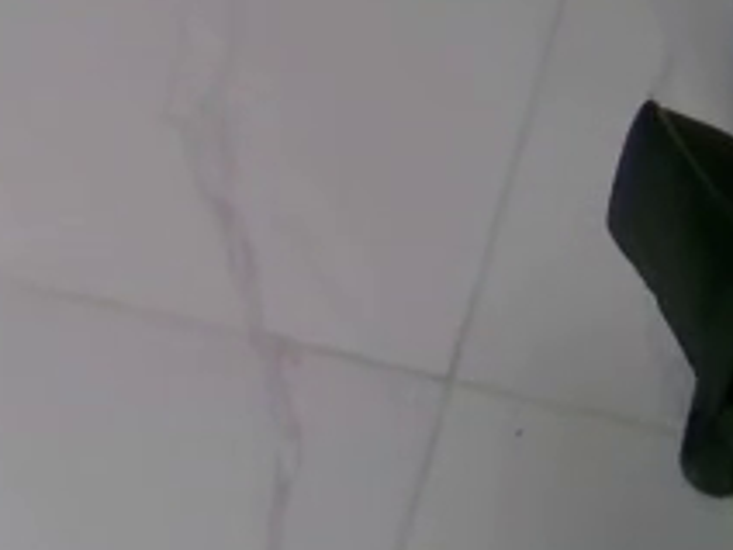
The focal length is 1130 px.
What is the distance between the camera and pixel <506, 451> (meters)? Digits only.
0.787
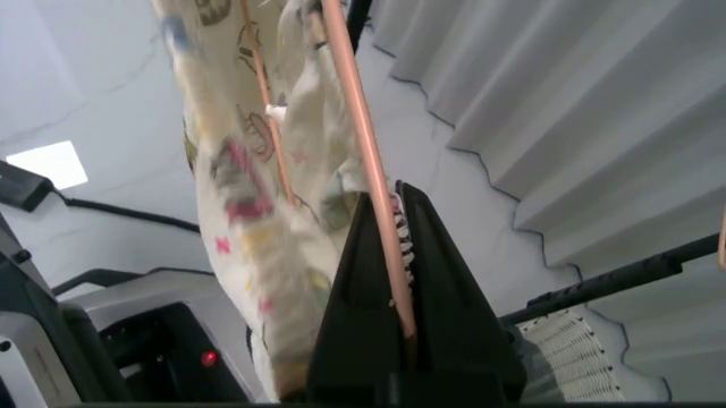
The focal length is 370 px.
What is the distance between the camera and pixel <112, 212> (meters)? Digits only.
1.025
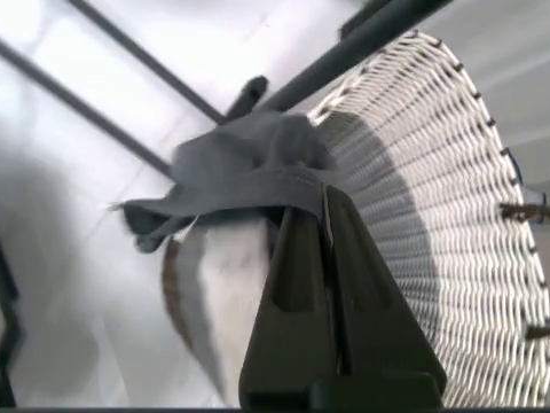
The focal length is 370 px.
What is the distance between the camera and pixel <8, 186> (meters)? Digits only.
0.569
